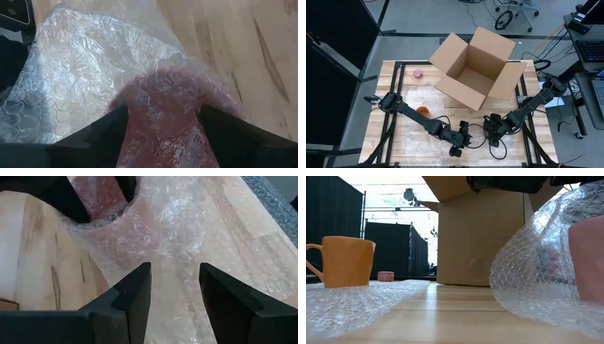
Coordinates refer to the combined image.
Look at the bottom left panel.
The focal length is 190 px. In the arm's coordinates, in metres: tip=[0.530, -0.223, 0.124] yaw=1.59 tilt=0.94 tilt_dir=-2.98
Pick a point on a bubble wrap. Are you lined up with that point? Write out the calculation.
Bubble wrap: at (199, 217)
Where the gripper would land, going straight down: (192, 319)
Error right in the image ≈ 0.024 m
Error up in the image ≈ 0.136 m
Image right, in the arm's axes = (cos(yaw), sin(yaw)) = (cos(1.59), sin(1.59)) = (-0.019, 1.000)
Image up, in the arm's axes = (-sin(yaw), cos(yaw)) = (-1.000, -0.019)
Move = error right × image right + error up × image up = 0.024 × (-0.019, 1.000) + 0.136 × (-1.000, -0.019) = (-0.136, 0.021) m
New position = tip + move = (0.530, -0.223) + (-0.136, 0.021) = (0.394, -0.202) m
Length of the move = √((-0.136)² + 0.021²) = 0.138 m
Lined up (within 0.02 m)? 0.138 ≥ 0.02, so no
